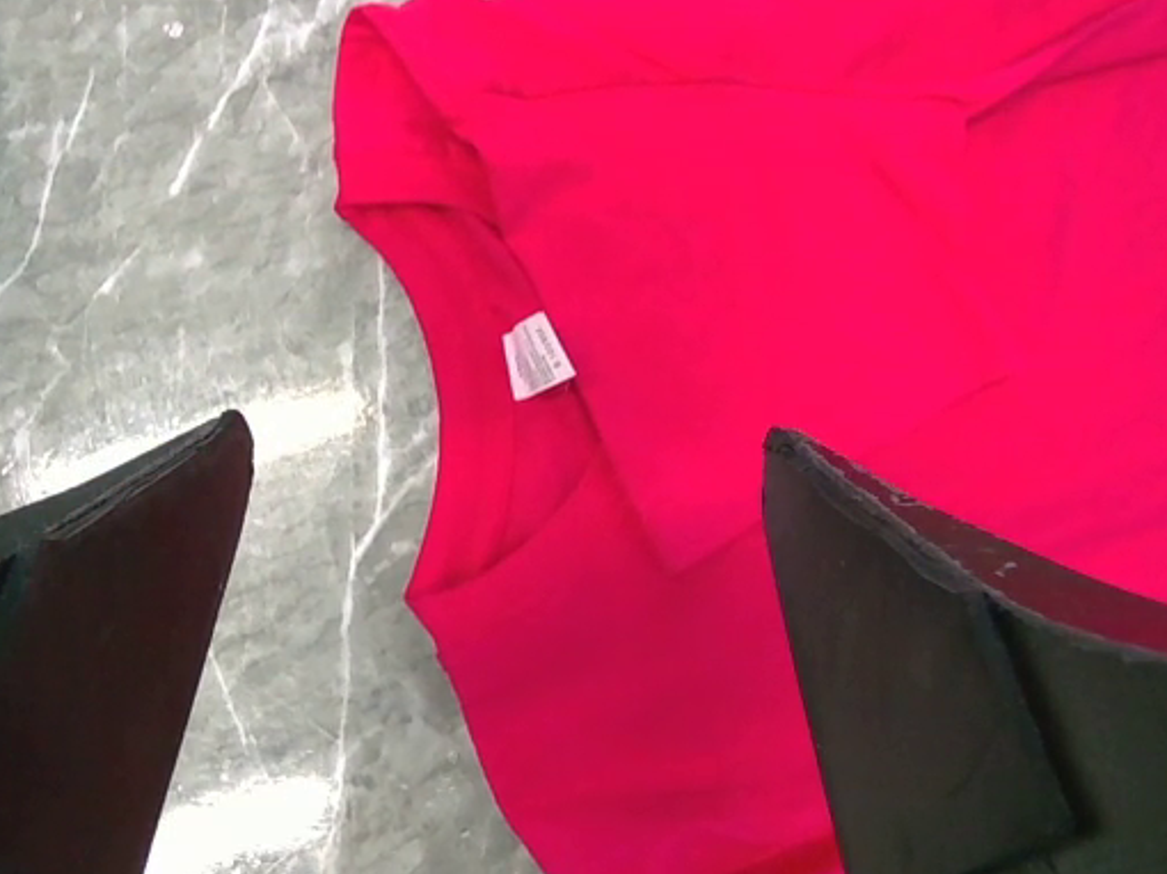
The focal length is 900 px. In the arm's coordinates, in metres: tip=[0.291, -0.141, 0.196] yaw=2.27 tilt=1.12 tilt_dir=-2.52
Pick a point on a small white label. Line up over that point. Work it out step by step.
Small white label: at (538, 367)
Where the gripper would land: (447, 498)
Error right in the picture ~ 0.029 m
Error up in the picture ~ 0.045 m
Picture right, in the arm's axes = (cos(yaw), sin(yaw)) = (cos(2.27), sin(2.27)) = (-0.644, 0.765)
Picture up, in the arm's axes = (-sin(yaw), cos(yaw)) = (-0.765, -0.644)
Move = error right * picture right + error up * picture up = 0.029 * (-0.644, 0.765) + 0.045 * (-0.765, -0.644) = (-0.053, -0.007) m
Target = tip + move = (0.291, -0.141) + (-0.053, -0.007) = (0.238, -0.148) m
Length of the move = sqrt((-0.053)**2 + (-0.007)**2) = 0.053 m
Lined up to begin with (within 0.02 m)? 0.053 >= 0.02, so no
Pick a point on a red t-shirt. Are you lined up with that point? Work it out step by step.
Red t-shirt: at (932, 216)
Where the gripper would land: (447, 498)
Error right in the picture ~ 0.194 m
Error up in the picture ~ 0.117 m
Picture right, in the arm's axes = (cos(yaw), sin(yaw)) = (cos(2.27), sin(2.27)) = (-0.644, 0.765)
Picture up, in the arm's axes = (-sin(yaw), cos(yaw)) = (-0.765, -0.644)
Move = error right * picture right + error up * picture up = 0.194 * (-0.644, 0.765) + 0.117 * (-0.765, -0.644) = (-0.214, 0.073) m
Target = tip + move = (0.291, -0.141) + (-0.214, 0.073) = (0.077, -0.068) m
Length of the move = sqrt((-0.214)**2 + 0.073**2) = 0.226 m
Lined up (within 0.02 m)? 0.226 >= 0.02, so no
